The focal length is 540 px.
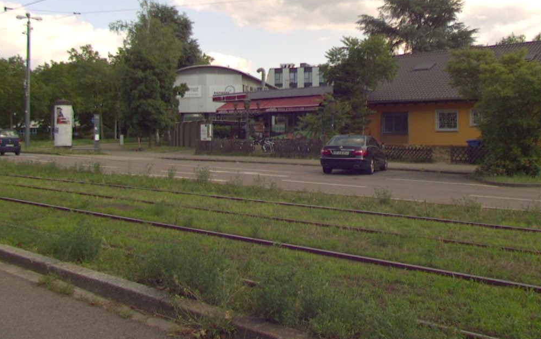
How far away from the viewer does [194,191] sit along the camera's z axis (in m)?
13.4

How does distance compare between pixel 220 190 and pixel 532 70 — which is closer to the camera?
pixel 220 190

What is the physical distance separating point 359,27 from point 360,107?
36.0 meters

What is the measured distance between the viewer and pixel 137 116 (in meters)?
44.1

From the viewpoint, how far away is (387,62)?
33.1m

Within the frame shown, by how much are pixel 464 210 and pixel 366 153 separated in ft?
32.3

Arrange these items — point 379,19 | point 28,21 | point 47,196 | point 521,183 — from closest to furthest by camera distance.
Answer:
point 47,196
point 521,183
point 28,21
point 379,19

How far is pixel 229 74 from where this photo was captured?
68981 mm

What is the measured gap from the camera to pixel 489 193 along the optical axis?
1386cm

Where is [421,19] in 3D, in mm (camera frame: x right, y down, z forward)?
(17382, -16635, 60839)

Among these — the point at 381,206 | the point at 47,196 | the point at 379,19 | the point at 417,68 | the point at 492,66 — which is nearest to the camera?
the point at 381,206

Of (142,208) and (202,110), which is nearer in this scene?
(142,208)

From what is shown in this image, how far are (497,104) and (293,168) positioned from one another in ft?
32.9

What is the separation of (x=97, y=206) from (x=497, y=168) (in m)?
12.9

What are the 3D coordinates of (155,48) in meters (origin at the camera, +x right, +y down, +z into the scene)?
(-9.86, -10.07, 46.25)

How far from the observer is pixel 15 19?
44.0m

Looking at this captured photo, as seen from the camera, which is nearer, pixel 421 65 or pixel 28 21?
pixel 421 65

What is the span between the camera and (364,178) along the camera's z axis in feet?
60.6

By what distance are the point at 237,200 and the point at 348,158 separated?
8243mm

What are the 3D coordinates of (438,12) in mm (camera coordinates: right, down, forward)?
(18720, -16898, 58574)

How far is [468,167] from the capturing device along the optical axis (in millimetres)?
23048

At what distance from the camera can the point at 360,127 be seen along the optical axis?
31.5 metres

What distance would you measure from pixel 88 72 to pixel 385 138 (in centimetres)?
4629
